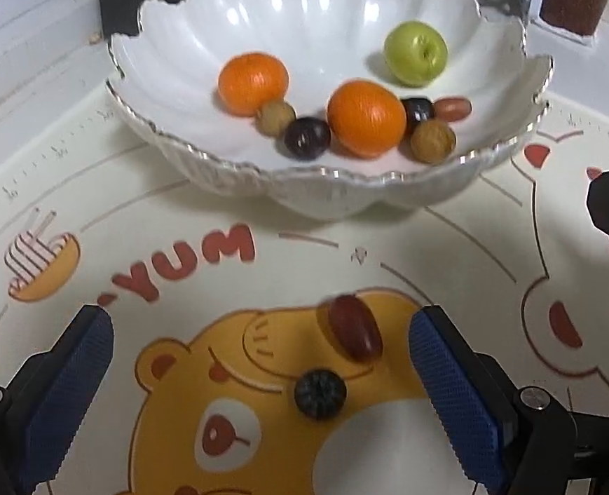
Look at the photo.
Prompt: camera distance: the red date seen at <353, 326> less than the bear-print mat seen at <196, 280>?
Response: yes

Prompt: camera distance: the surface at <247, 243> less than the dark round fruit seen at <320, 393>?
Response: no

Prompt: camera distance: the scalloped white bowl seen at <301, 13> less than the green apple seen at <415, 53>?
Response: no

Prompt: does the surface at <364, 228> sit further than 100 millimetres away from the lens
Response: yes

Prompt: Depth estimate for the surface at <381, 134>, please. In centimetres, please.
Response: 23.3 centimetres

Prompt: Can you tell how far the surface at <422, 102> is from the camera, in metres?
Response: 0.251 metres

